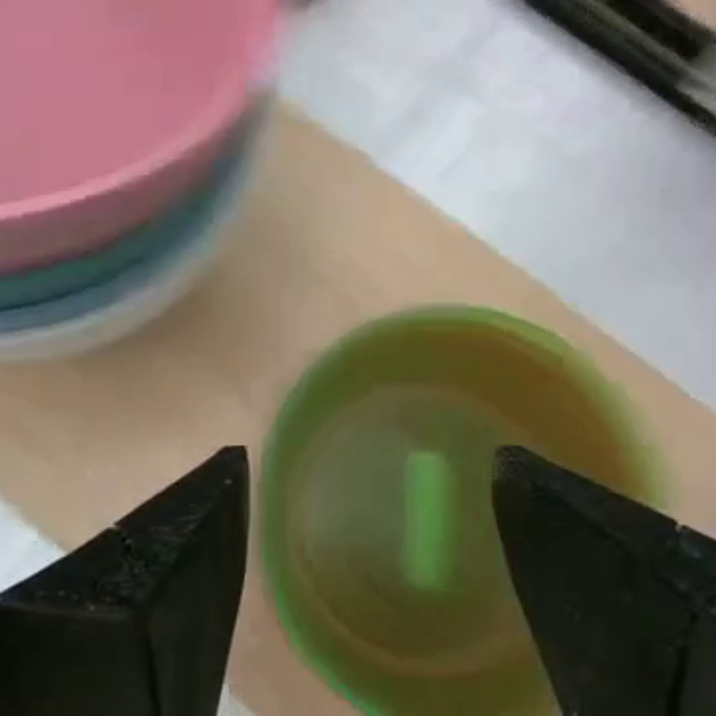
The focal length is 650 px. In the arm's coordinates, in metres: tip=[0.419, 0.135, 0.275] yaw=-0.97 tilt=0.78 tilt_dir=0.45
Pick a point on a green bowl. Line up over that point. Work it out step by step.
Green bowl: at (446, 506)
Where the gripper would land: (301, 556)
Offset right in the picture ≈ 0.050 m
Offset up in the picture ≈ 0.018 m
Picture right, in the arm's axes = (cos(yaw), sin(yaw)) = (cos(-0.97), sin(-0.97)) = (0.565, -0.825)
Picture up, in the arm's axes = (-sin(yaw), cos(yaw)) = (0.825, 0.565)
Move = offset right × picture right + offset up × picture up = 0.050 × (0.565, -0.825) + 0.018 × (0.825, 0.565) = (0.043, -0.031) m
Goal = tip + move = (0.419, 0.135) + (0.043, -0.031) = (0.462, 0.104) m
Distance to move = √(0.043² + (-0.031)²) = 0.053 m
Lined up before moving (within 0.02 m)? 0.053 ≥ 0.02, so no
